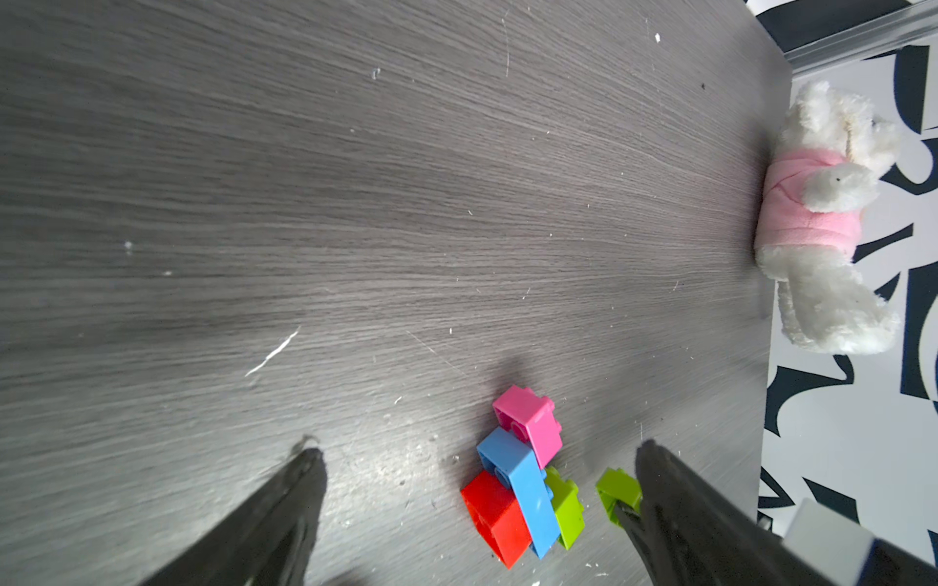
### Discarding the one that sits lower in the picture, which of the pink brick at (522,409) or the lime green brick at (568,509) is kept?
The pink brick

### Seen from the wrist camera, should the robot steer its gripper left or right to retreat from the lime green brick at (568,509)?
Left

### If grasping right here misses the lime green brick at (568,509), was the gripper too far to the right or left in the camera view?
Left

